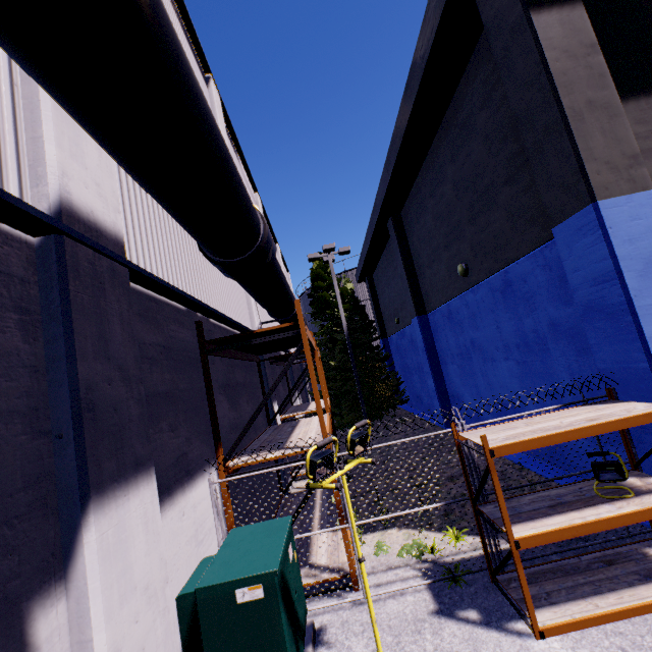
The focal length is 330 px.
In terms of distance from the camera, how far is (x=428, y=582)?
4.83 m

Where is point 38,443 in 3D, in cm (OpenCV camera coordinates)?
(-209, 86, 237)

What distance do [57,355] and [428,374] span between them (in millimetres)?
14192

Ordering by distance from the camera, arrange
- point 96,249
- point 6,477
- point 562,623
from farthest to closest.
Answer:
point 562,623 > point 96,249 > point 6,477

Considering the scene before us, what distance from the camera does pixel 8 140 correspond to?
268 centimetres

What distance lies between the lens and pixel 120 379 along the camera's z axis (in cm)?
312

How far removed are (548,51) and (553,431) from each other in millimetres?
5932

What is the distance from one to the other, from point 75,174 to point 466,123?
9.12 metres

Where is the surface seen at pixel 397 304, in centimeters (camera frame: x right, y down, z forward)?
(433, -132, 1964)

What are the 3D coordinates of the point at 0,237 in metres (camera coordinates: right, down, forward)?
(-2.42, -0.65, 2.42)

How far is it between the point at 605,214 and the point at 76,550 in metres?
7.28

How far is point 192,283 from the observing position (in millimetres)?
6160

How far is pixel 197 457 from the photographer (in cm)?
484

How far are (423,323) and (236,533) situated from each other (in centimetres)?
1210

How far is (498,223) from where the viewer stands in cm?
815

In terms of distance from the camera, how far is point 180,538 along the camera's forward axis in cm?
396

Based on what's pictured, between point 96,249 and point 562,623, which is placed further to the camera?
point 562,623

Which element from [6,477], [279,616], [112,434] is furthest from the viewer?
[279,616]

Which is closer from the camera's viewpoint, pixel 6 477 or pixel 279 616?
pixel 6 477

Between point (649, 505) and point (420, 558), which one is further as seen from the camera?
point (420, 558)

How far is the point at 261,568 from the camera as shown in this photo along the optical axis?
135 inches

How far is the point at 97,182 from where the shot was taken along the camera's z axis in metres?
3.43

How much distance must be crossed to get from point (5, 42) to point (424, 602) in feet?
22.8
